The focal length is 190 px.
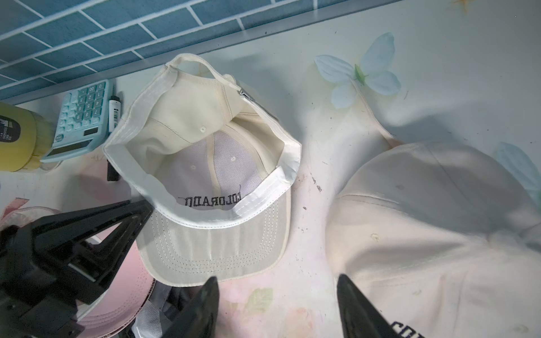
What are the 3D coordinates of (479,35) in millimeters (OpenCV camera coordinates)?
(262, -166, 241)

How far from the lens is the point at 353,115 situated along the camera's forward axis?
26.6 cm

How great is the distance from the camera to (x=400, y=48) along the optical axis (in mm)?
261

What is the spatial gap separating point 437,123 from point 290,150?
19.0 centimetres

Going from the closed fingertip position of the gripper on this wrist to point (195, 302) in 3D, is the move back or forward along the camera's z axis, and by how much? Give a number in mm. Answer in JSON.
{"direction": "back", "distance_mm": 26}

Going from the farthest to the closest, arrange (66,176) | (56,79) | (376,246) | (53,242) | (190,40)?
(56,79) → (66,176) → (190,40) → (376,246) → (53,242)

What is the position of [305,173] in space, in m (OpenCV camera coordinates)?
(0.047, -0.002, 0.272)

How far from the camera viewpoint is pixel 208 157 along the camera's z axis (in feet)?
1.01

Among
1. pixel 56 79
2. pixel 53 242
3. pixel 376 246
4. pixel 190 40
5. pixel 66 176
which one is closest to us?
pixel 53 242

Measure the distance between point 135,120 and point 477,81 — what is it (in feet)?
1.35

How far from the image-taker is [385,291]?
0.18 m

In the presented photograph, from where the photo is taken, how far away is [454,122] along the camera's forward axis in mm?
238

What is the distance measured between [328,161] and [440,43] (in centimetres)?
20.4

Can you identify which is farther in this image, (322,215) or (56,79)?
(56,79)

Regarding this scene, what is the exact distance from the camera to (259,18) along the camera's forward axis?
32.1cm

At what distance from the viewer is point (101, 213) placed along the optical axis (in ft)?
0.52

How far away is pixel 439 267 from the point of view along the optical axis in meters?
0.15

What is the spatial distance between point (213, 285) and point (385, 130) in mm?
260

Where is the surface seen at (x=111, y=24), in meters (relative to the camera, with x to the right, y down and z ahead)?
(-0.265, -0.229, 0.310)

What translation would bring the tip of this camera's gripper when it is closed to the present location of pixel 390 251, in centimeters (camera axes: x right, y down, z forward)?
(10.8, 1.5, 8.0)

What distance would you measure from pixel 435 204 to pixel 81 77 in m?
0.65

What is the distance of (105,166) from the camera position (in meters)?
0.36

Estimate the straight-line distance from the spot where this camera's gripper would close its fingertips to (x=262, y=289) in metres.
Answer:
0.20

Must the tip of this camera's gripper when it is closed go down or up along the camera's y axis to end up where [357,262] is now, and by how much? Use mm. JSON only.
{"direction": "down", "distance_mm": 35}

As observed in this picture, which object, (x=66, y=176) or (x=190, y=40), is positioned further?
(x=66, y=176)

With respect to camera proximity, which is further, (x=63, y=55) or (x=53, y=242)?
(x=63, y=55)

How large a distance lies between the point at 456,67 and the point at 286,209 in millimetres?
279
